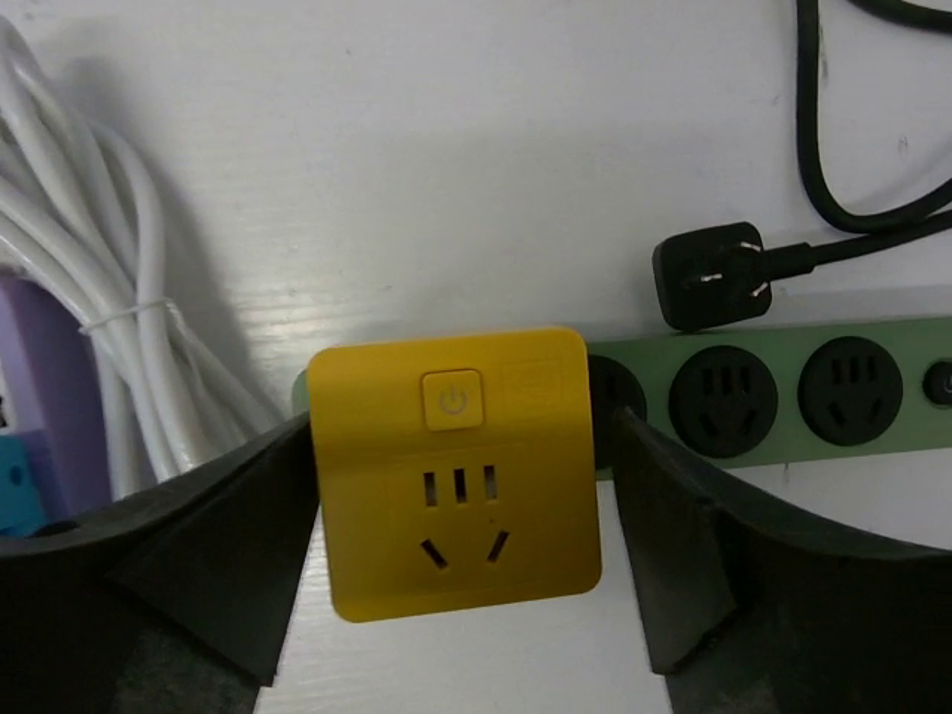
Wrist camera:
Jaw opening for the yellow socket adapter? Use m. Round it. around 0.06m
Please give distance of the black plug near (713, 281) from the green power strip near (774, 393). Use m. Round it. around 0.04m
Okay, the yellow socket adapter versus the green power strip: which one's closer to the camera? the yellow socket adapter
